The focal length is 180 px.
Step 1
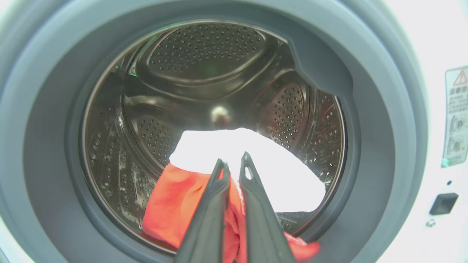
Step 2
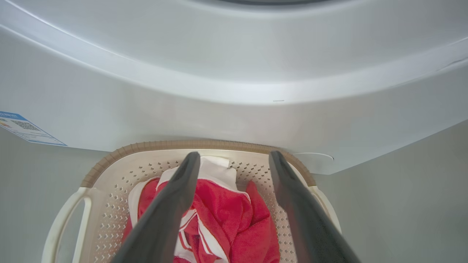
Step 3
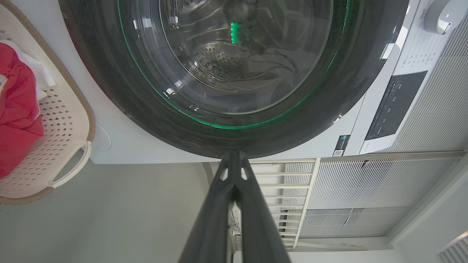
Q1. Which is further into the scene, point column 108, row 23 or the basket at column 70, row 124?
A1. The basket at column 70, row 124

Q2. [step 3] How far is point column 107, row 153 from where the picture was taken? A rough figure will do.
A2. 48 centimetres

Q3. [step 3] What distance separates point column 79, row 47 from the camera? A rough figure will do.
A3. 28 centimetres

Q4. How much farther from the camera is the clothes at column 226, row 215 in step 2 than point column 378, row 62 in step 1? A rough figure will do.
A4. 14 centimetres

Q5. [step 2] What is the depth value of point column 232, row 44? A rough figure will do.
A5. 15 centimetres

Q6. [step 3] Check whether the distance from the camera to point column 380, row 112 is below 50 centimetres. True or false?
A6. True

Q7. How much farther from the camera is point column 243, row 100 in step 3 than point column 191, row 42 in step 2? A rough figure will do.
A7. 23 centimetres

